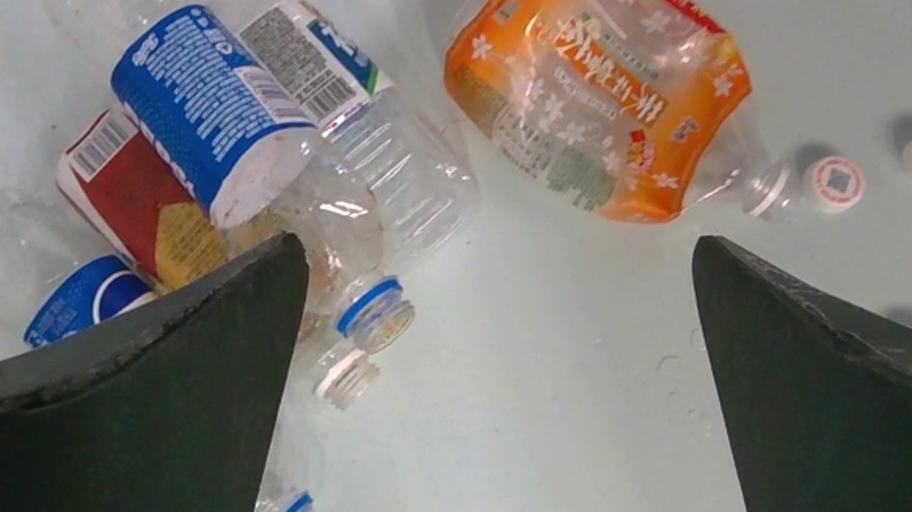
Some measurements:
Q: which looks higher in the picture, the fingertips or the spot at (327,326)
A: The fingertips are higher in the picture.
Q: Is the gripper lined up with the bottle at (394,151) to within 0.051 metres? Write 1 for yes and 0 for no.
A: 0
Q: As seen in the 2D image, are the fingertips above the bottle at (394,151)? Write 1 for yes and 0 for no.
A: 0.
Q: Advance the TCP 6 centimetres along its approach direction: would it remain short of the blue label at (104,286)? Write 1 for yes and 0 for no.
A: 1
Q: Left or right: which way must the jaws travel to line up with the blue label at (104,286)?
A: For the blue label at (104,286), it's left.
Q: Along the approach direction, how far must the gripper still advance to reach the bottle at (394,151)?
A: I'd say 5.1 inches.
